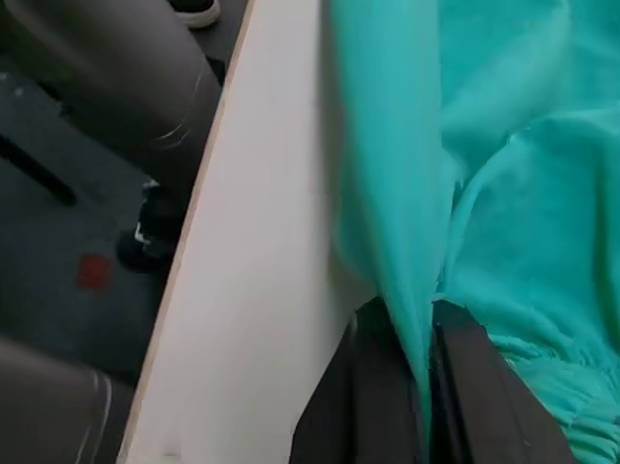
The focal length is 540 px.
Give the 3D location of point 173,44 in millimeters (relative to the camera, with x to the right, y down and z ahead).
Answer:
(-87, -121, 358)

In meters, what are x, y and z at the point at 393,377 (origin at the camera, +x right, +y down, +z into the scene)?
(0.011, 0.019, 0.070)

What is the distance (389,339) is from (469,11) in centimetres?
8.7

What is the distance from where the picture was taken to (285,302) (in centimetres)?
10.8

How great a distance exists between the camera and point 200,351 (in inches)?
4.07

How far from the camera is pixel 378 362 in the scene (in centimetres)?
7.3

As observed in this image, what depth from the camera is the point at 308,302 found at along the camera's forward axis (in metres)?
0.11

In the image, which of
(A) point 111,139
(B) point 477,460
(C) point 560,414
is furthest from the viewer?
(A) point 111,139

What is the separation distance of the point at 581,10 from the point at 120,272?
36.42 inches

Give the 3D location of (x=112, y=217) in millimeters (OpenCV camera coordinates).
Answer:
(-353, -26, 994)

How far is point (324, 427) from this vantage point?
0.217ft

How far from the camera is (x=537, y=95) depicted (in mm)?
117

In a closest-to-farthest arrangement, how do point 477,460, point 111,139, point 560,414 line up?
point 477,460
point 560,414
point 111,139

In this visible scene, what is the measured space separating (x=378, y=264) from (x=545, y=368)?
0.04 m

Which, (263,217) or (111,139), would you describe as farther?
(111,139)

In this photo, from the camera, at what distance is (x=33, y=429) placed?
28.5cm

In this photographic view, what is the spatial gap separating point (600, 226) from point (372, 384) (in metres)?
0.07

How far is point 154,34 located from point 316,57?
0.824ft

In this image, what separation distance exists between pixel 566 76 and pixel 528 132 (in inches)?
0.83

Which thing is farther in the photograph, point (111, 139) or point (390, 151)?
point (111, 139)

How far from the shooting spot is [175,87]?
0.37 meters

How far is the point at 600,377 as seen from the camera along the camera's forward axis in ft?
0.33

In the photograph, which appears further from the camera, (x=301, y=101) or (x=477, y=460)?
(x=301, y=101)
